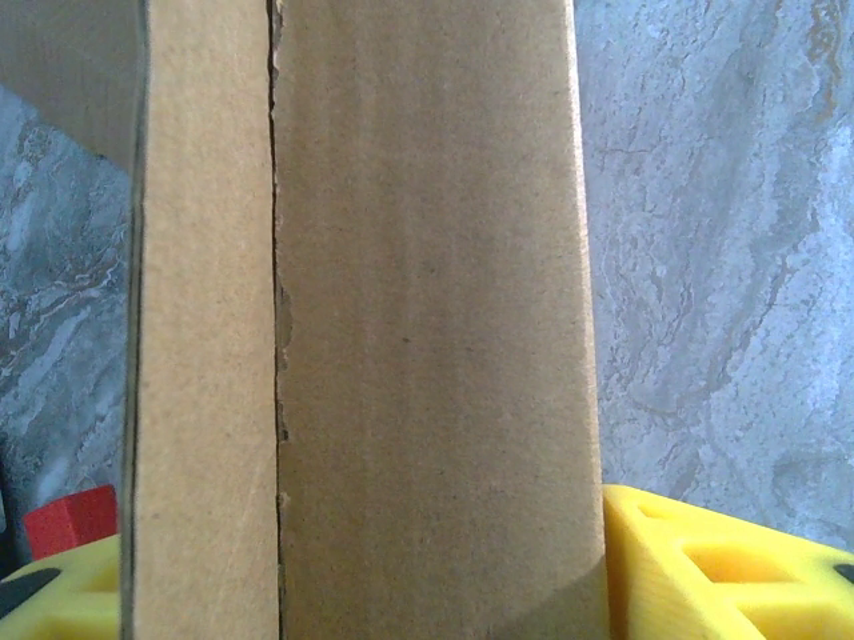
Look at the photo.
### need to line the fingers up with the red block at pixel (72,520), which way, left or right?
Left

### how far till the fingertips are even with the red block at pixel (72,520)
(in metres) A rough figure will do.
Around 0.12 m

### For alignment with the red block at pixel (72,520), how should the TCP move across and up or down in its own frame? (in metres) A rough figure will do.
Left 0.18 m / down 0.13 m

